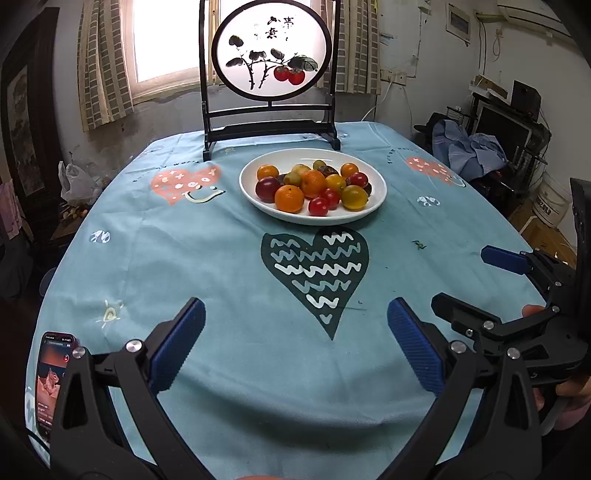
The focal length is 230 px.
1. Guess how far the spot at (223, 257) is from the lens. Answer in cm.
28.2
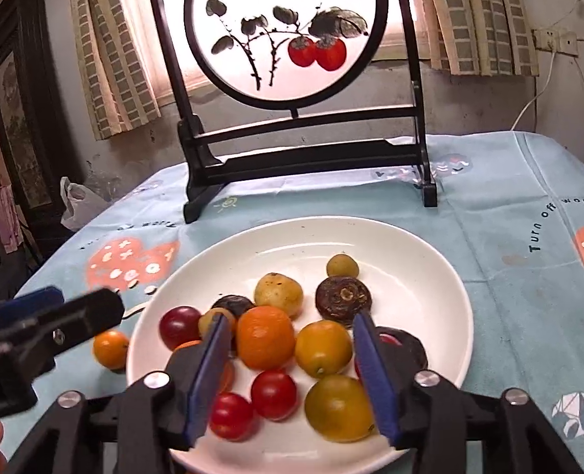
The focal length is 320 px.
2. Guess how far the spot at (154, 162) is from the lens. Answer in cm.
125.8
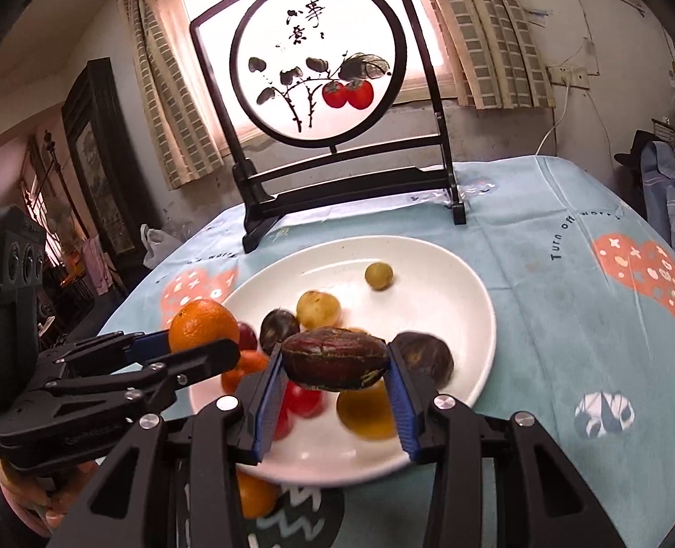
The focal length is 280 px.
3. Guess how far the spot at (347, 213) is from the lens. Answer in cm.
46.3
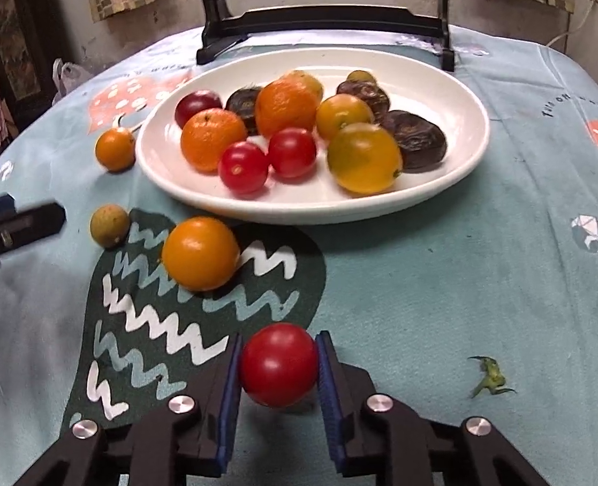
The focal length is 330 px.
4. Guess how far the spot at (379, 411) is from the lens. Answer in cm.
7.2
